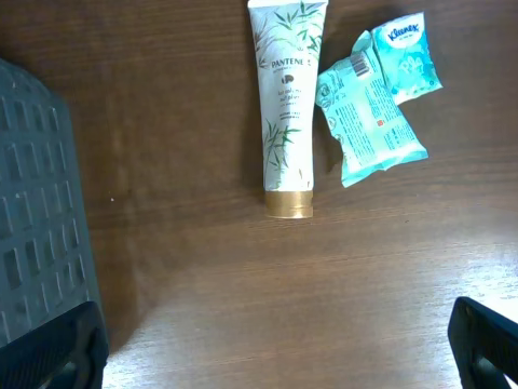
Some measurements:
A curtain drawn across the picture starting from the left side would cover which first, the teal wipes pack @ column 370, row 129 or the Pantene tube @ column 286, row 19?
the Pantene tube
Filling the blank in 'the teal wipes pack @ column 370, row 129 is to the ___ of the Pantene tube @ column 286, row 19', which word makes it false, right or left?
left
